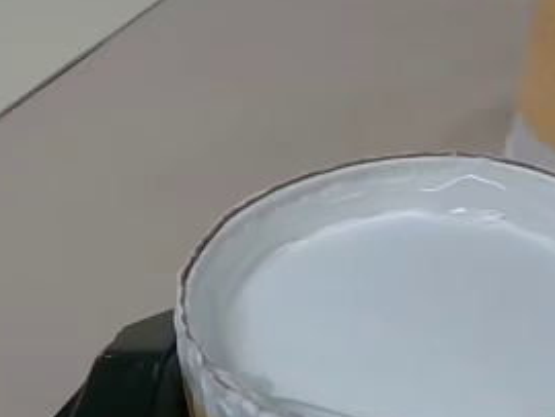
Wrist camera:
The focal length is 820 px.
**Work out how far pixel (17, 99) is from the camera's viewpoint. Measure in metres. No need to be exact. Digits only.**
0.33

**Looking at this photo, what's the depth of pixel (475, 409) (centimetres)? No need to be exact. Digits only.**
7

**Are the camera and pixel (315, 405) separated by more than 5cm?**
Yes.

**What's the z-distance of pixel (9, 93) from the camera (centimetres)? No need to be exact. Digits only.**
33

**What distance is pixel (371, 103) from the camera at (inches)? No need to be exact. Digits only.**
11

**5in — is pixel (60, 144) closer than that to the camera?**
No.

